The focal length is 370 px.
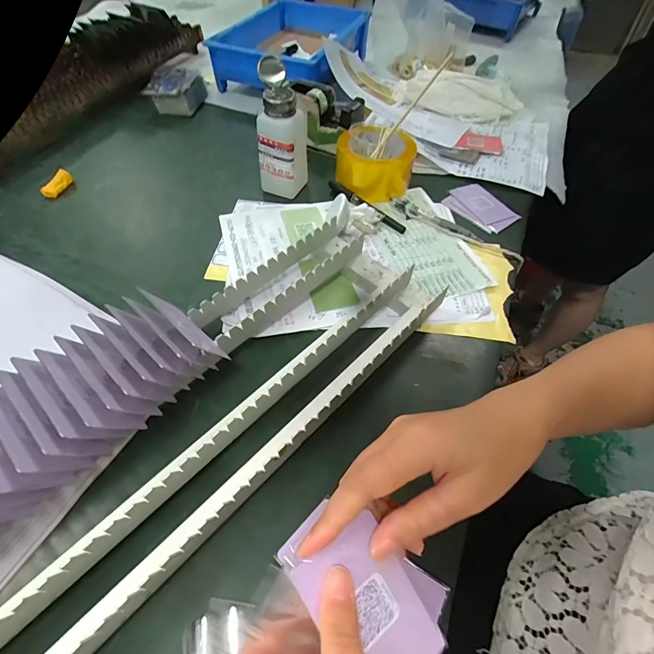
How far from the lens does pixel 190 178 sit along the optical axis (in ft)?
1.78

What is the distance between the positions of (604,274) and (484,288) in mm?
668

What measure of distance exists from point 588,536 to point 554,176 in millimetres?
501

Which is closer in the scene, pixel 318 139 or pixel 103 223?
pixel 103 223

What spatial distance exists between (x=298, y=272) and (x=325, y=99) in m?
0.29

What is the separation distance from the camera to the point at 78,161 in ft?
1.84

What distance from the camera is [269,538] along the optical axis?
284 mm

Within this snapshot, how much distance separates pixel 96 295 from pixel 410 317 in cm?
34.4

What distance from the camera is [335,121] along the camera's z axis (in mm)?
580

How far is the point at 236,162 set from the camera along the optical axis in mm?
557

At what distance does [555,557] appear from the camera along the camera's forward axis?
338mm

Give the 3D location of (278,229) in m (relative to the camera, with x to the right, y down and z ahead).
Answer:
(-0.063, -0.126, 0.479)

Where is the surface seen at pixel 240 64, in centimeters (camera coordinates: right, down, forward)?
(-14.8, -44.7, 63.0)

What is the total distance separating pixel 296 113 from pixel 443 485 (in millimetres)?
436

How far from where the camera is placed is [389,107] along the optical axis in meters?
0.65

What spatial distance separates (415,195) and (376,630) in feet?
1.61

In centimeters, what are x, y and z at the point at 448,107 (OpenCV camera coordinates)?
(21.2, -38.4, 64.6)

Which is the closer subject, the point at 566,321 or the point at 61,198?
the point at 61,198

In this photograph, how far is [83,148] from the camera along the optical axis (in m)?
0.59

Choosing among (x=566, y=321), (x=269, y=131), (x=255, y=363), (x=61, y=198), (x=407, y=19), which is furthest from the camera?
(x=566, y=321)

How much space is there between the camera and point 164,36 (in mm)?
698

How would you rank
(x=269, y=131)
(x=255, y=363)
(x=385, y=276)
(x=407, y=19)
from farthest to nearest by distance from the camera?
(x=407, y=19)
(x=269, y=131)
(x=385, y=276)
(x=255, y=363)

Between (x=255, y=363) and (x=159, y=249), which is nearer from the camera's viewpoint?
(x=255, y=363)
